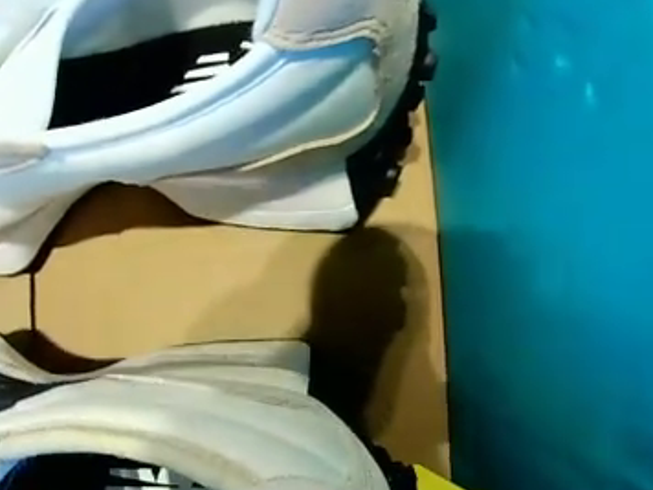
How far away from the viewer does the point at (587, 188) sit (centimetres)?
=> That's 6.3 centimetres.
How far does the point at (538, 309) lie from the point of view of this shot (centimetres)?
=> It's roughly 8.3 centimetres from the lens.
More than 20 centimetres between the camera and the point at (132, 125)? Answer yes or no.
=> No.
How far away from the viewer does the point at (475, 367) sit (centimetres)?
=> Its depth is about 12.2 centimetres.
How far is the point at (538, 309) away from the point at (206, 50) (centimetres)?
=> My estimate is 14.4 centimetres.
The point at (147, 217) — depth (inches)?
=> It's roughly 6.6 inches from the lens.
